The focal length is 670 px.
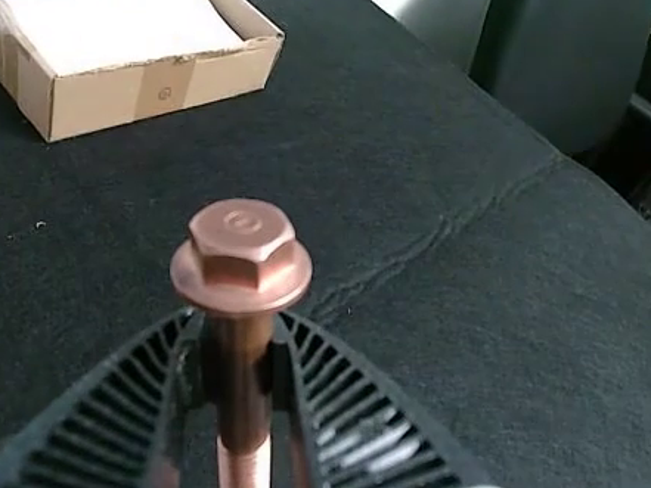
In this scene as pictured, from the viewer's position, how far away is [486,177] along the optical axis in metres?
0.561

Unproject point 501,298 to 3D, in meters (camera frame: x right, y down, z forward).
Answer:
(0.120, 0.037, 0.468)

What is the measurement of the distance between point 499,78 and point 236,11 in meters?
0.457

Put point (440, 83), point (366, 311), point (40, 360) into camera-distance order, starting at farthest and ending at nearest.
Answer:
point (440, 83) → point (366, 311) → point (40, 360)

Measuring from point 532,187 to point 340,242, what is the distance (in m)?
0.216

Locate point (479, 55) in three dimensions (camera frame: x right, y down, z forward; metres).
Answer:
(0.199, -0.245, 0.871)

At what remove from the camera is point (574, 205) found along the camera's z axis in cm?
57.9

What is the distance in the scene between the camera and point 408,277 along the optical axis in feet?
1.467

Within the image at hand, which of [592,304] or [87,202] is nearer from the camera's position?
[87,202]

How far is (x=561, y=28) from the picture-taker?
0.907 m

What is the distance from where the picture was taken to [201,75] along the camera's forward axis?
1.501ft

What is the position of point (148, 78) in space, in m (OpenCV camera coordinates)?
(-0.113, -0.106, 0.421)

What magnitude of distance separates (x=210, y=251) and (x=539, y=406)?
0.357 m

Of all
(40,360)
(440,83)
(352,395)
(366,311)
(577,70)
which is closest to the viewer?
(352,395)

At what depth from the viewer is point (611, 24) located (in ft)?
3.299

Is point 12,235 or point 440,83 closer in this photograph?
point 12,235

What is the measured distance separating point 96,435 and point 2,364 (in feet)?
0.808

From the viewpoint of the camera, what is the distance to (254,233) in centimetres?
10.3

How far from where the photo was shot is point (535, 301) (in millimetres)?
478

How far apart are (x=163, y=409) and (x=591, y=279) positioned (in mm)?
479

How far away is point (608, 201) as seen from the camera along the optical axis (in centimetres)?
60.3

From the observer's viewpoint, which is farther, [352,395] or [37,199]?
[37,199]

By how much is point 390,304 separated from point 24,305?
0.697 feet
